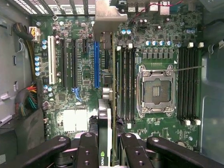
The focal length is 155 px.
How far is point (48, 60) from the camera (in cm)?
28.7
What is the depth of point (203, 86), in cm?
30.1
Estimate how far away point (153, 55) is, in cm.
29.1
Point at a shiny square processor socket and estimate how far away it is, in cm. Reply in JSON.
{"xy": [156, 89], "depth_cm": 30.0}
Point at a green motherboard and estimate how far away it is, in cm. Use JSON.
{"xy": [78, 93], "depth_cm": 29.5}
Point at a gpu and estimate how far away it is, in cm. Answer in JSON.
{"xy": [104, 116], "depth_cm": 13.4}
